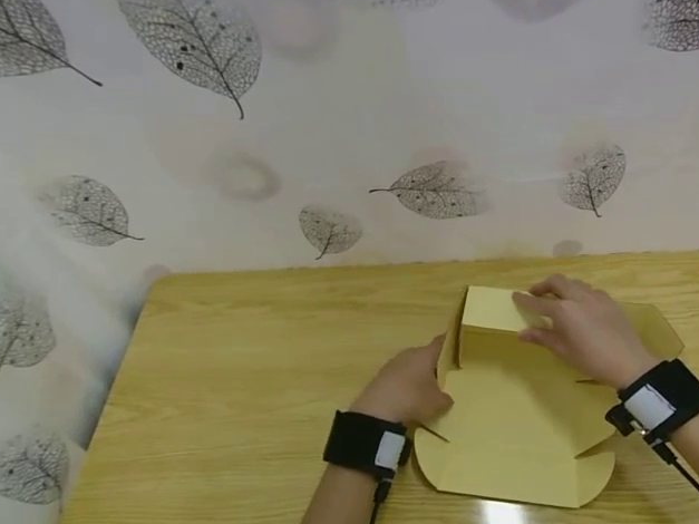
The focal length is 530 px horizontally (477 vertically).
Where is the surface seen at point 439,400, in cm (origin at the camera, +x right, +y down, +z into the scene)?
(9.1, 15.7, 52.3)

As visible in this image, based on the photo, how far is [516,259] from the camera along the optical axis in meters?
0.72

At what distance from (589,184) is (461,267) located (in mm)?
220

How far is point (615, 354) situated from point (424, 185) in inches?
12.20

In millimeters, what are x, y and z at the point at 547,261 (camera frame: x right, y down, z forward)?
(279, -3, 710)

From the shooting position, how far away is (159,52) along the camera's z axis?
0.51m

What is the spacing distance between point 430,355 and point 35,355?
38.9 cm

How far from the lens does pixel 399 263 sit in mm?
749

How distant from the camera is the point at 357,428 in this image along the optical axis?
46.5 centimetres

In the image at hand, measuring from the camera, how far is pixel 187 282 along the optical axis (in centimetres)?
77.6

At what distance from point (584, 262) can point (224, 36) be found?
517 mm

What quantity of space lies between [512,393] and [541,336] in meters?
0.10

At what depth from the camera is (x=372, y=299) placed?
2.333 feet

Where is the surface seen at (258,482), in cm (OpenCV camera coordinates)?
(-9.3, 25.6, 56.6)

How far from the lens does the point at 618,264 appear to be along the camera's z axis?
68.4 cm

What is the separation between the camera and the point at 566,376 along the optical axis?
1.881ft

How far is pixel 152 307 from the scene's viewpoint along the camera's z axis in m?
0.76

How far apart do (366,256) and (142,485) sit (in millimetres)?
392
